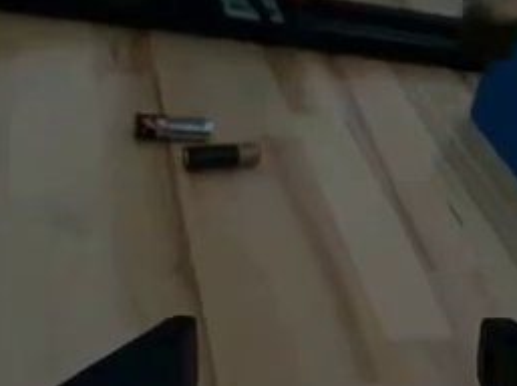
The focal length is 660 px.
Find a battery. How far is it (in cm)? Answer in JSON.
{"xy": [159, 127], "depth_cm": 39.9}
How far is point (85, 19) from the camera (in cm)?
48.8
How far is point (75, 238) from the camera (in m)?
0.33
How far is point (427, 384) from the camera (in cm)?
31.6
